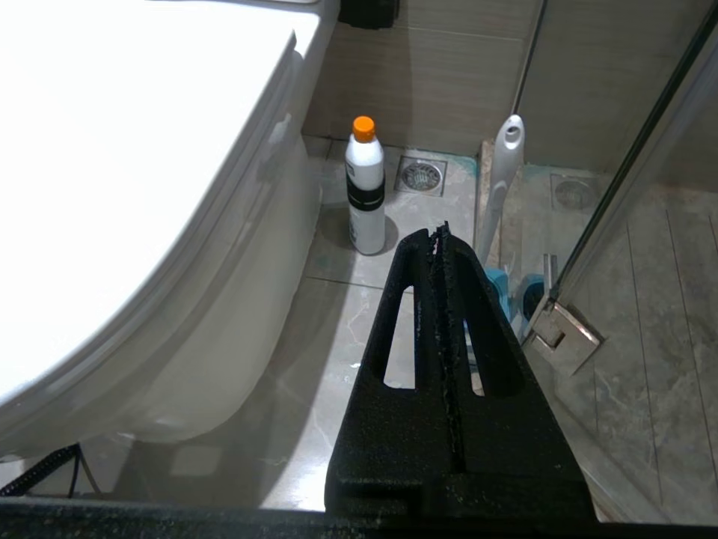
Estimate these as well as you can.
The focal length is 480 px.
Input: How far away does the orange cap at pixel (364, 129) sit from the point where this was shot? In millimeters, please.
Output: 648mm.
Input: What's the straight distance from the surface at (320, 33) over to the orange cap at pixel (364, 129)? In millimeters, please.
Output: 146mm.
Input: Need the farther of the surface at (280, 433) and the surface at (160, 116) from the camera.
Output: The surface at (280, 433).
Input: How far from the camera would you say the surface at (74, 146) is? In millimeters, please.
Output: 419mm.
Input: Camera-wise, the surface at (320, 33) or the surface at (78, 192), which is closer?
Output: The surface at (78, 192).
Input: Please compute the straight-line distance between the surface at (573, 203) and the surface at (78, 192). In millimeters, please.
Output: 414mm.
